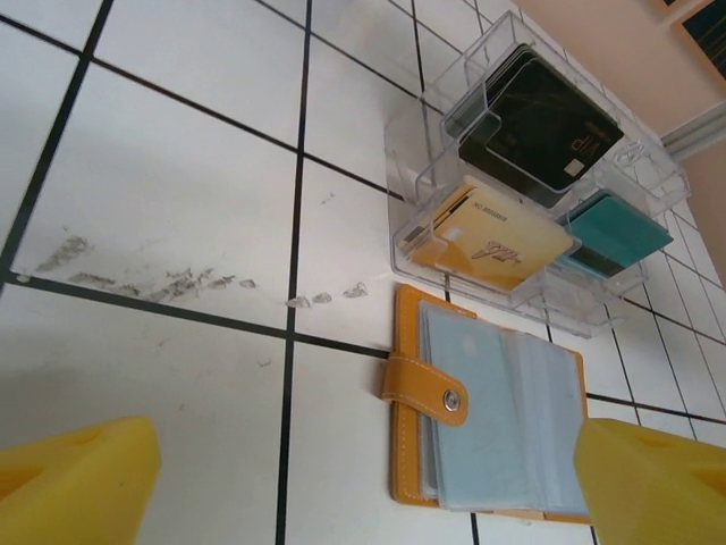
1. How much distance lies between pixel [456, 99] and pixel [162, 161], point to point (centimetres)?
14.7
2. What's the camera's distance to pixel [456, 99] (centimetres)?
23.3
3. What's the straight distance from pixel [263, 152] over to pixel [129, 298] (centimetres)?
9.8
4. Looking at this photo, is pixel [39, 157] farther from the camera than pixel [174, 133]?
no
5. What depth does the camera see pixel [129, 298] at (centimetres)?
15.5
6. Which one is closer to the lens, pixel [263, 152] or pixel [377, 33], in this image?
pixel [263, 152]
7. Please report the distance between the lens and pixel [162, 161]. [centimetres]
18.3
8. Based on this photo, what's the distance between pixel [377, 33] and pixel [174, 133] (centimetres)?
20.2
